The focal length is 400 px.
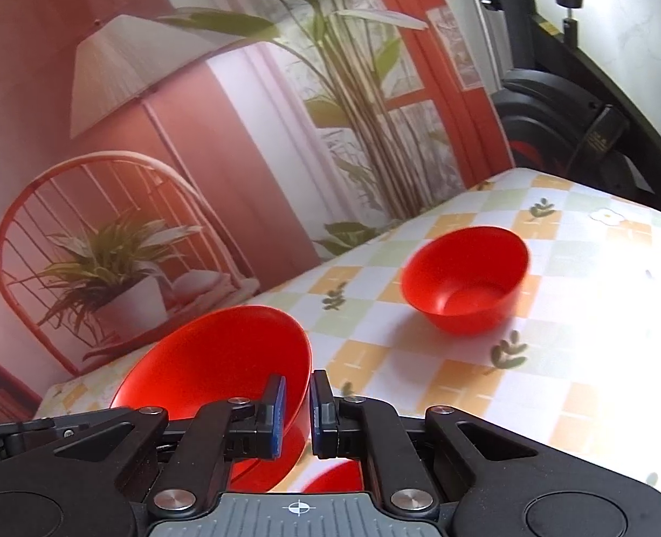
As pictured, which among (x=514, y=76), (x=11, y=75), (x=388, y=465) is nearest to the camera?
(x=388, y=465)

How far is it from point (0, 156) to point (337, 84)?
53.1 centimetres

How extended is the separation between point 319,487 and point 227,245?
48.6cm

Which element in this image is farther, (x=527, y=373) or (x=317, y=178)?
(x=317, y=178)

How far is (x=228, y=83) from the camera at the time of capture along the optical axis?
20.66 inches

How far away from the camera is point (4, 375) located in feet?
1.955

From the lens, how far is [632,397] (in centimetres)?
21.3

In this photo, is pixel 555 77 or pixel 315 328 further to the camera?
pixel 555 77

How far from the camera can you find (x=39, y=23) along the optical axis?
38.1cm

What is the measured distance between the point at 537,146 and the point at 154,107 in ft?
2.230

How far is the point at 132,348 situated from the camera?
667 millimetres

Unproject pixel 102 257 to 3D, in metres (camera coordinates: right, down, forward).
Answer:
(-0.372, -0.022, 0.584)

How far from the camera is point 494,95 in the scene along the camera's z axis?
71.9 centimetres

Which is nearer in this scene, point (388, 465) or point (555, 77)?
point (388, 465)

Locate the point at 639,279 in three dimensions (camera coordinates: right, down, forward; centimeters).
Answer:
(27.7, 0.6, 28.1)

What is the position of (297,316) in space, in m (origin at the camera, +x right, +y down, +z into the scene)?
(-0.039, 0.057, 0.475)

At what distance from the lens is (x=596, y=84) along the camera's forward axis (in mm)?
480

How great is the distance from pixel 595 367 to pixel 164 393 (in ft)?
0.960

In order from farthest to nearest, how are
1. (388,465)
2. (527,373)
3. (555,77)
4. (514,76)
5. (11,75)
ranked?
1. (514,76)
2. (555,77)
3. (11,75)
4. (527,373)
5. (388,465)

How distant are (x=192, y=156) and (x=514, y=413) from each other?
20.72 inches

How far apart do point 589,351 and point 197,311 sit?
1.964 ft

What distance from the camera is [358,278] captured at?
0.483 m

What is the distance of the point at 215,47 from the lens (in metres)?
0.495
